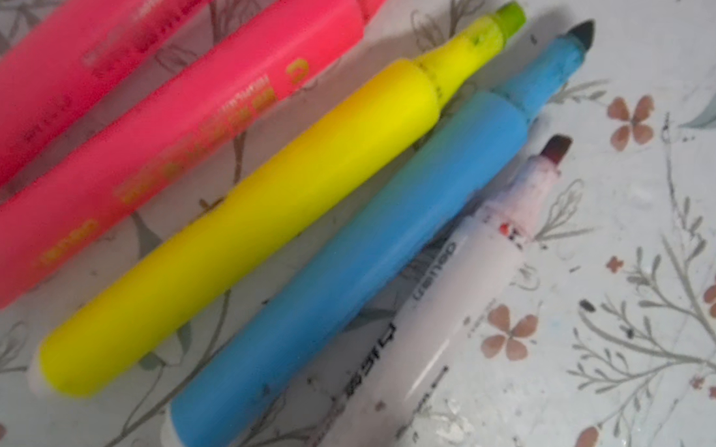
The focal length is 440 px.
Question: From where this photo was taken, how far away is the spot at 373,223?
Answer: About 92 mm

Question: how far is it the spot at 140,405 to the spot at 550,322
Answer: About 102 mm

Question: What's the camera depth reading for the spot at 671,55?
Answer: About 111 mm

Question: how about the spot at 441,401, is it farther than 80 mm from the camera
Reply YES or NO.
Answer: YES

